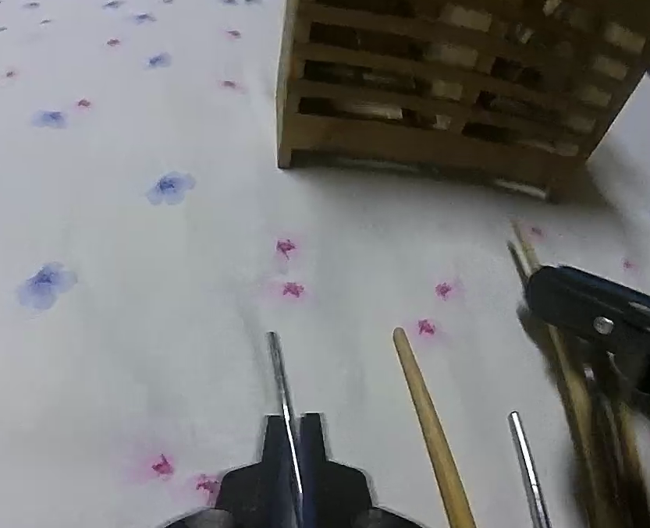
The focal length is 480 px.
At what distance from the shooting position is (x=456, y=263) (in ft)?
0.59

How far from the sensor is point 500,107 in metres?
0.18

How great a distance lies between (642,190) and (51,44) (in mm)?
363

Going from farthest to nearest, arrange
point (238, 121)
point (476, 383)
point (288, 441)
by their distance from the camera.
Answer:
point (238, 121)
point (476, 383)
point (288, 441)

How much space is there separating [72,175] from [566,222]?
0.22 m

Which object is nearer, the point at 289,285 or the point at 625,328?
the point at 625,328

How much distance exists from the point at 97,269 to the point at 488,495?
0.469 feet

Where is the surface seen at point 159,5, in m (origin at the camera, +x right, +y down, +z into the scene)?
(-0.104, -0.173, 0.271)

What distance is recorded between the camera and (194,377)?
0.13 m

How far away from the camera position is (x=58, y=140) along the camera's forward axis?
0.588 ft

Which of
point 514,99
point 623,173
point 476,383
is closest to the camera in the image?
point 476,383

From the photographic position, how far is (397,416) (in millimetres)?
137

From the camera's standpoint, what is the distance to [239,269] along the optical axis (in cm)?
15.7

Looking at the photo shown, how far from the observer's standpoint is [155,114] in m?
0.20

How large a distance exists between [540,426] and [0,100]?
273mm

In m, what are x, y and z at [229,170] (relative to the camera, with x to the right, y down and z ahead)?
(-0.037, -0.037, 0.185)

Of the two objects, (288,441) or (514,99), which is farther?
(514,99)

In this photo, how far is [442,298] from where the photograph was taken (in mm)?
167

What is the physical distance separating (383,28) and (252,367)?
4.62 inches

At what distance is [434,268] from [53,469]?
142mm

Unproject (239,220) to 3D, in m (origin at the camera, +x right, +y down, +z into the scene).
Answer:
(-0.030, -0.016, 0.170)

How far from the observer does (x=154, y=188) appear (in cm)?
17.2

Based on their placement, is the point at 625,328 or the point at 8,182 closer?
the point at 625,328
